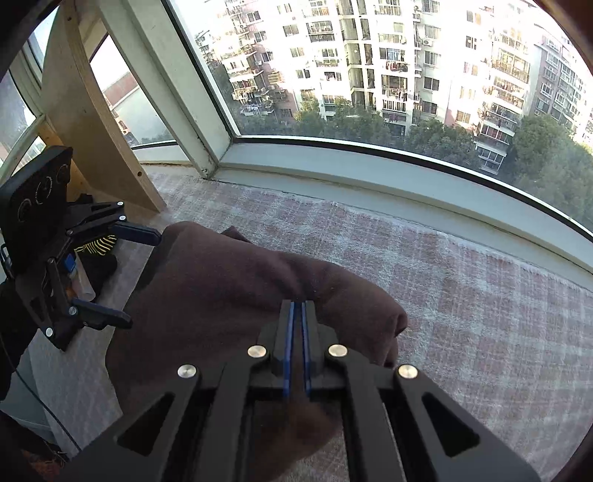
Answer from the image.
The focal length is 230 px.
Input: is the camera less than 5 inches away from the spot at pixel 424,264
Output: No.
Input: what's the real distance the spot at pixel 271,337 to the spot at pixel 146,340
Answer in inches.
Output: Around 4.9 inches.
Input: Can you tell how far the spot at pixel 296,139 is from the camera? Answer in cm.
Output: 26.1 centimetres, roughly.
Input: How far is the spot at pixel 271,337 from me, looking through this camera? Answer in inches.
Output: Approximately 3.5 inches.
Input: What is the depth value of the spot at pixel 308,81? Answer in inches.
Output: It's about 7.6 inches away.
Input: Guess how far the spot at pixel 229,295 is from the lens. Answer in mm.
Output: Roughly 153 millimetres.
